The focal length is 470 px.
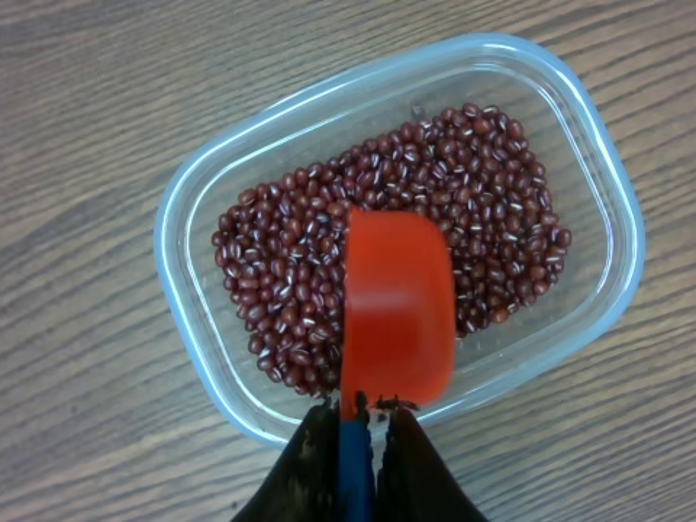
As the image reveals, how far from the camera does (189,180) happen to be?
0.160 m

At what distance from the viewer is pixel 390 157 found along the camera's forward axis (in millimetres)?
198

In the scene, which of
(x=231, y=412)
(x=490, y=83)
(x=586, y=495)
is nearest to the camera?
(x=231, y=412)

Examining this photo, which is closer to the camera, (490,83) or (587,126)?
(587,126)

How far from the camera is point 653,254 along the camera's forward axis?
0.225 metres

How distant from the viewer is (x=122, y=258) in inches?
9.26

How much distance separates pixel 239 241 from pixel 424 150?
0.276 ft

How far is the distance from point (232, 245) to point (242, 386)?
0.180ft

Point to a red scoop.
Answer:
[398,313]

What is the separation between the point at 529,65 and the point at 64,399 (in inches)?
9.93

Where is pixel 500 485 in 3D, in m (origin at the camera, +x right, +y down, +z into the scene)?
(0.074, 0.108, 0.224)

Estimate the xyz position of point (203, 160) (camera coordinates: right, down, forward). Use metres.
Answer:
(-0.048, -0.034, 0.160)

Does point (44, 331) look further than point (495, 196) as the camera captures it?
Yes

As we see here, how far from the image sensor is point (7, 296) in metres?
0.236

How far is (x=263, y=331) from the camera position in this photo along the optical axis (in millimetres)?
186

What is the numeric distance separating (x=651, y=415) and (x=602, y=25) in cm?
19.7

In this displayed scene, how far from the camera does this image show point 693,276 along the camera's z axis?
224mm

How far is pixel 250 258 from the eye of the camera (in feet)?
0.610

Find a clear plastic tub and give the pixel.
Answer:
[187, 218]
